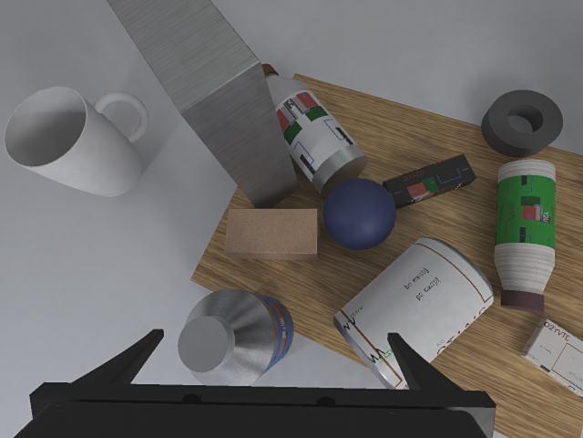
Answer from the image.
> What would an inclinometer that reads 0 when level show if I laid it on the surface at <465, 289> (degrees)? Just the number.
17
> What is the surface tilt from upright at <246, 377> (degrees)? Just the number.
36
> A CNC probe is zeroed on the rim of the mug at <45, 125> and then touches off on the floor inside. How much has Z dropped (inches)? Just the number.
3.7
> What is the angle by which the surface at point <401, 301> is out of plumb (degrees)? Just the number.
70
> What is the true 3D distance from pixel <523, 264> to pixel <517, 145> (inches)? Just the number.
4.8
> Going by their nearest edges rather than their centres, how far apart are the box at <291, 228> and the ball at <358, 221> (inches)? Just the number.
0.2
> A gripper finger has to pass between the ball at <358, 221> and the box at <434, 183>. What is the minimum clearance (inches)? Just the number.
0.3
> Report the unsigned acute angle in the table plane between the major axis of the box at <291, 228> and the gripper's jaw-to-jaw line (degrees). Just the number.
2
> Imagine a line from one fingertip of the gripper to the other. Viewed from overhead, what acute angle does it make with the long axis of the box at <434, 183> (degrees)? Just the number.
18
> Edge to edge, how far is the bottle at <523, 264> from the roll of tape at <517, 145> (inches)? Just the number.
0.9
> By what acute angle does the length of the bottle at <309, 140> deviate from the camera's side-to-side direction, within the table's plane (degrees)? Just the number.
56
